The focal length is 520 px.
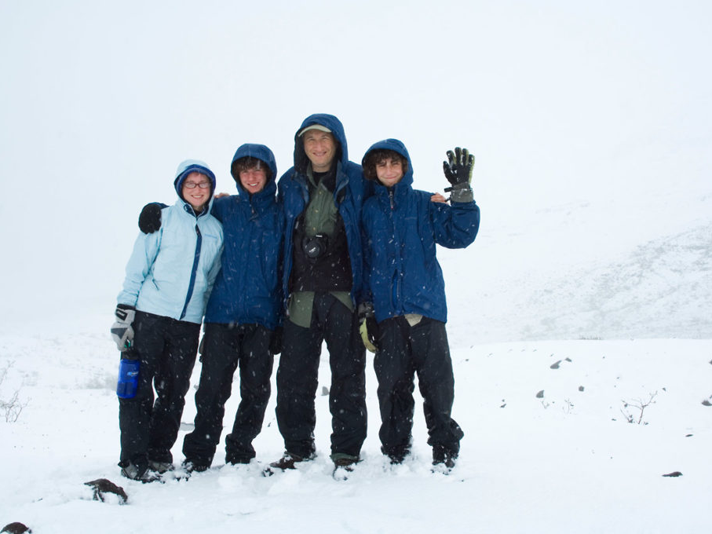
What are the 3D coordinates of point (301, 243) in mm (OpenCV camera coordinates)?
(-417, -176, 3953)

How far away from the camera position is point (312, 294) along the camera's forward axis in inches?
155

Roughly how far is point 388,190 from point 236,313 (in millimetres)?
1488

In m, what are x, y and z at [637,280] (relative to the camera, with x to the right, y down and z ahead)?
(8.88, 0.43, 16.16)

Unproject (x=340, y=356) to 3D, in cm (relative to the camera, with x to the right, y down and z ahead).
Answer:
(-12, 68, 396)

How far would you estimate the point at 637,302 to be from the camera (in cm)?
1505

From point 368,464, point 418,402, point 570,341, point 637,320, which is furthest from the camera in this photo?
point 637,320

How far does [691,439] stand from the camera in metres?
4.43

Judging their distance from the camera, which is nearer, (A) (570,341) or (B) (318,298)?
(B) (318,298)

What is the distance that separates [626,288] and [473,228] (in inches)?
569

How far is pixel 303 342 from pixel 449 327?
1357 cm

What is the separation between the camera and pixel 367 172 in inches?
160

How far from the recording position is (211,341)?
4.03 m

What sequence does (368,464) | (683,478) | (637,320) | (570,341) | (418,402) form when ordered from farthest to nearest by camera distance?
(637,320) → (570,341) → (418,402) → (368,464) → (683,478)

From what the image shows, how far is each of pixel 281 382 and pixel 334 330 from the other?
578mm

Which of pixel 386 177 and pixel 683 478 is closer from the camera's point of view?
pixel 683 478

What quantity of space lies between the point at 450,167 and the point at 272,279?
5.24 feet

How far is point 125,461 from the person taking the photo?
3731 millimetres

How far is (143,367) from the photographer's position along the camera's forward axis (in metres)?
3.86

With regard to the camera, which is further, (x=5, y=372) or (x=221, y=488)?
(x=5, y=372)

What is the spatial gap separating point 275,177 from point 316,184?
15.0 inches

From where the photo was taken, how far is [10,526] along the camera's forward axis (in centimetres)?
252

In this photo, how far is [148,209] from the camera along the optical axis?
3.98 meters
